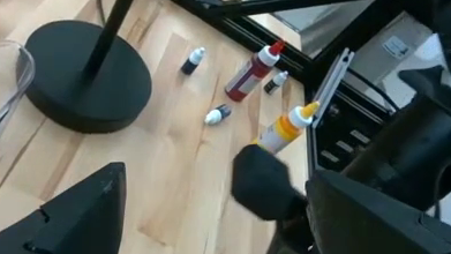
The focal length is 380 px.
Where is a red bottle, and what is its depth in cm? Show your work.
Position in the image: (256, 69)
Edge pixels: (228, 96), (283, 41)
Span in pixels = sqrt((283 - 228)**2 + (96 - 41)**2) = 78 px
Actual span ~ 11.5 cm
Distance = focal length * actual span / span in pixels = 380 * 11.5 / 78 = 56.0 cm
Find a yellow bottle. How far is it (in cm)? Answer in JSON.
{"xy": [284, 131], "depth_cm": 48.4}
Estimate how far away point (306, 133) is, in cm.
62.9
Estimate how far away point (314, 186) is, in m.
0.103
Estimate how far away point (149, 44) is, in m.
0.556
